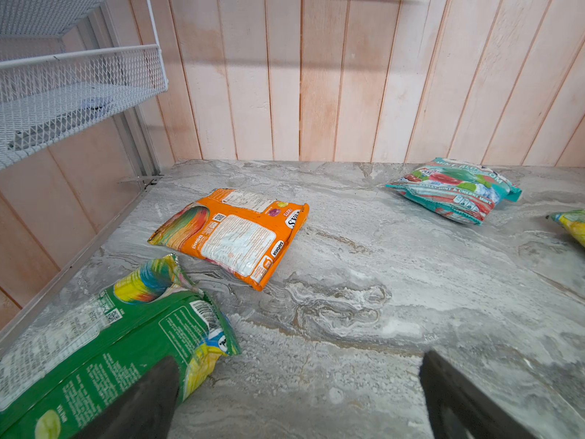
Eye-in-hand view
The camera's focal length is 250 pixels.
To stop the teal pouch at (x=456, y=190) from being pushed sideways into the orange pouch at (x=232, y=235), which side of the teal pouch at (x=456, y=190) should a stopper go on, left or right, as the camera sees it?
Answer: Left
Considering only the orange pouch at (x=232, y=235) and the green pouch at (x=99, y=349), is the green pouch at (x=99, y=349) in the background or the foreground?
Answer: The foreground
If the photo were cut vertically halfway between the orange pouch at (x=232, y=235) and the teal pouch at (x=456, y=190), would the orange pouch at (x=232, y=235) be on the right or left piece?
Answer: Left
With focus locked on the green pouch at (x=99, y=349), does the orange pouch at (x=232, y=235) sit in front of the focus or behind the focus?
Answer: Behind the focus
